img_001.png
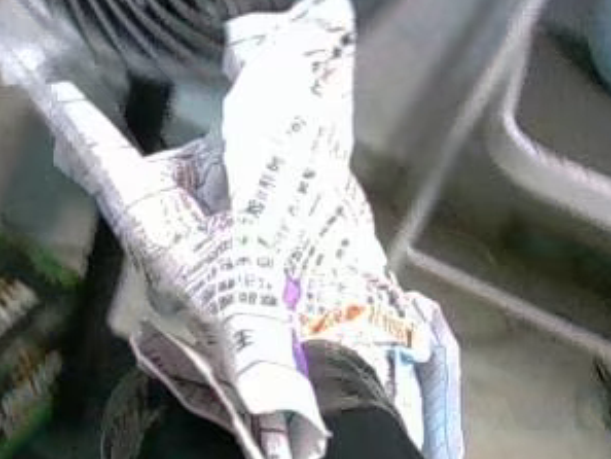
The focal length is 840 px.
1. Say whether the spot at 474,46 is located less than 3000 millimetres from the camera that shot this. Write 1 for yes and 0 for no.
1
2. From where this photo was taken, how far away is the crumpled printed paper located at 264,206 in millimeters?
about 90 millimetres
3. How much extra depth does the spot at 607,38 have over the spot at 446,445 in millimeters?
about 895 millimetres
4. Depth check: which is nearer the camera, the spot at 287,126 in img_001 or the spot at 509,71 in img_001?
the spot at 287,126 in img_001
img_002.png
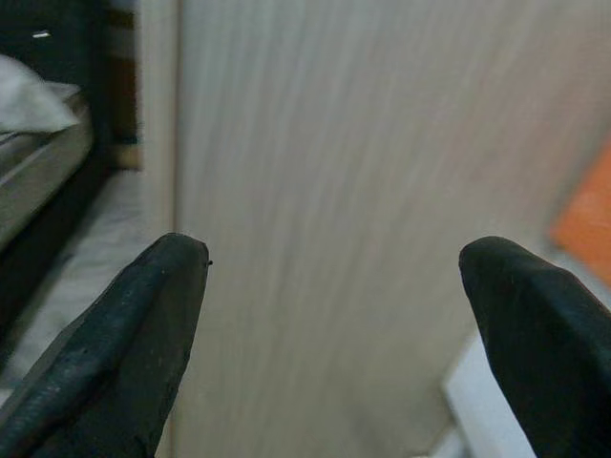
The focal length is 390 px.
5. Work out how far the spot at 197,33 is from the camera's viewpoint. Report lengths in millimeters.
about 159 millimetres
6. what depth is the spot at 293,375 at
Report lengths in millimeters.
about 303 millimetres
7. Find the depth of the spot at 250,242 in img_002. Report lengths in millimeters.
about 219 millimetres
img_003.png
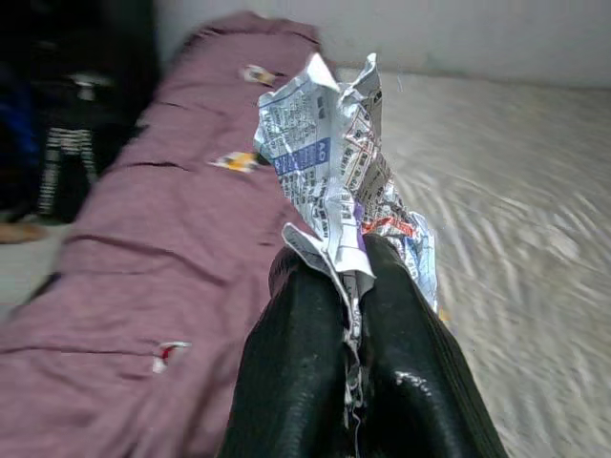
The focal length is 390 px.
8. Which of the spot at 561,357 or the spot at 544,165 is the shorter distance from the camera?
the spot at 561,357
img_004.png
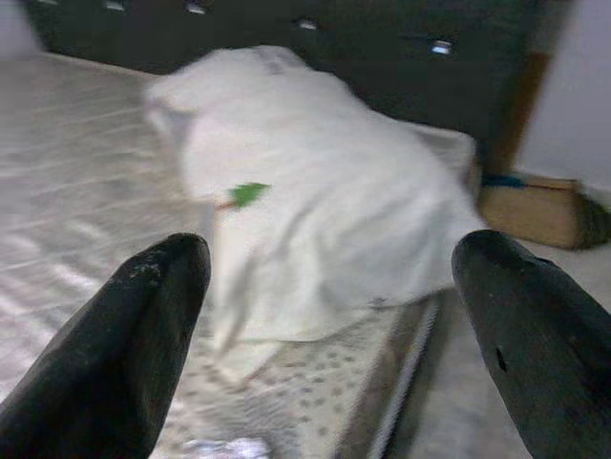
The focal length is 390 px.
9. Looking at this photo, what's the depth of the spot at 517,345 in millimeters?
about 72 millimetres
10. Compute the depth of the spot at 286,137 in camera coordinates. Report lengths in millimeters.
about 479 millimetres
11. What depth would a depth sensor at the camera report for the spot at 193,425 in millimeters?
about 379 millimetres
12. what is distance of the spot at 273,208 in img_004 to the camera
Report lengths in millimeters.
about 422 millimetres
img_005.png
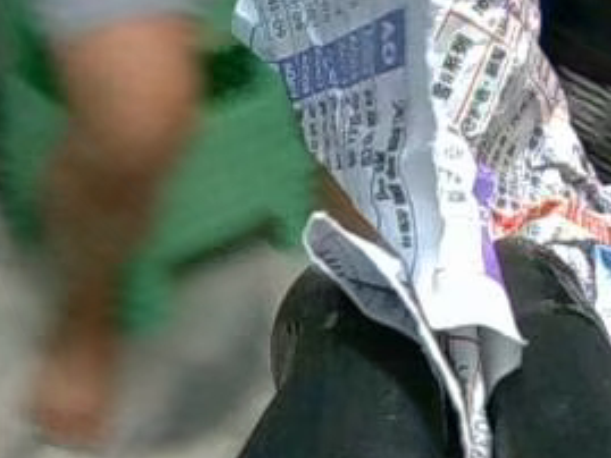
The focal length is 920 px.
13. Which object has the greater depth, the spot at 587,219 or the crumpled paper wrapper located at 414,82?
the spot at 587,219
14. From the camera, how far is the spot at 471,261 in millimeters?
about 70 millimetres
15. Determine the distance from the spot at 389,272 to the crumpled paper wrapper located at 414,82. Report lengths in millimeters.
about 20 millimetres
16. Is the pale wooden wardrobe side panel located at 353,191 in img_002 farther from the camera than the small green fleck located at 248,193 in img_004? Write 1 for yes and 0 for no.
0
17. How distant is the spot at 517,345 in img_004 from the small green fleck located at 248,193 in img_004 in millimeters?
about 387 millimetres
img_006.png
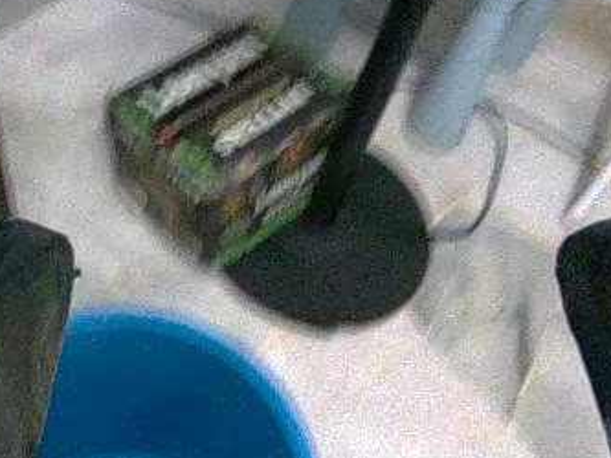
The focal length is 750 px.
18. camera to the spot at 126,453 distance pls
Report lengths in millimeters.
about 695 millimetres
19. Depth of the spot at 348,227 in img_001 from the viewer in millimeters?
about 104 millimetres
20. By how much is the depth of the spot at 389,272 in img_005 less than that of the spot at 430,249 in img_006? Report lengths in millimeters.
851 millimetres
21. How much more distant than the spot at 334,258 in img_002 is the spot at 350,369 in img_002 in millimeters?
about 73 millimetres
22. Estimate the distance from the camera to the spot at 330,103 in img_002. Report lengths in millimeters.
about 180 millimetres
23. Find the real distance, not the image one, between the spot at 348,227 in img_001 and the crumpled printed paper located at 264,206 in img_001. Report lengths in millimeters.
about 17 millimetres
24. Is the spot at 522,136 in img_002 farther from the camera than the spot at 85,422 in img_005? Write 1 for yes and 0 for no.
0
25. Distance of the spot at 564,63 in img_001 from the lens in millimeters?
about 1033 millimetres
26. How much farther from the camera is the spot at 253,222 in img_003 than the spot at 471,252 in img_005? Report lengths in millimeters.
560 millimetres
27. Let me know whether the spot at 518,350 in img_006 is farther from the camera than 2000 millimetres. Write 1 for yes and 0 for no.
0
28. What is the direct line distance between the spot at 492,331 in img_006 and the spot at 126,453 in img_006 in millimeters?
about 443 millimetres
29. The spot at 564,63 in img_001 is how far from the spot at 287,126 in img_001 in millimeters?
about 991 millimetres
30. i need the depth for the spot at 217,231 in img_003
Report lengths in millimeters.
about 607 millimetres
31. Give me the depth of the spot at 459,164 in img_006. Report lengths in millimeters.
about 1024 millimetres
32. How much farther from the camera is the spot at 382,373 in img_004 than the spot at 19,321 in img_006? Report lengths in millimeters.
343 millimetres
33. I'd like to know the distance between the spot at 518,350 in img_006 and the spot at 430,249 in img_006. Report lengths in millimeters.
about 154 millimetres
